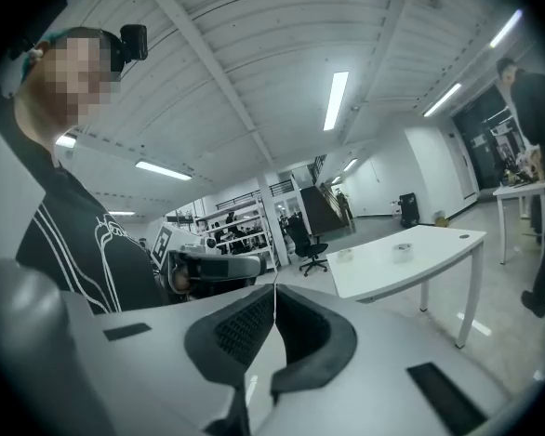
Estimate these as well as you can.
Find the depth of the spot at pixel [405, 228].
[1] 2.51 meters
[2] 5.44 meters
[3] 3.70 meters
1
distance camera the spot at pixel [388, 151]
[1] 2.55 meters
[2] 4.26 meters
1
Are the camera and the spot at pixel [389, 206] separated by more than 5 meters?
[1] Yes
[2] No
2
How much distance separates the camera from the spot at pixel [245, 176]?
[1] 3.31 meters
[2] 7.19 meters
1
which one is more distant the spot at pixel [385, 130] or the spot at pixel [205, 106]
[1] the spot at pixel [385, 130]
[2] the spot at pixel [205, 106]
1
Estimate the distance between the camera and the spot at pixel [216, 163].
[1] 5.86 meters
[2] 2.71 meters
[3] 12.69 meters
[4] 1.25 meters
2
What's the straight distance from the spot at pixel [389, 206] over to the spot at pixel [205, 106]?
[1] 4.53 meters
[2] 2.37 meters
1
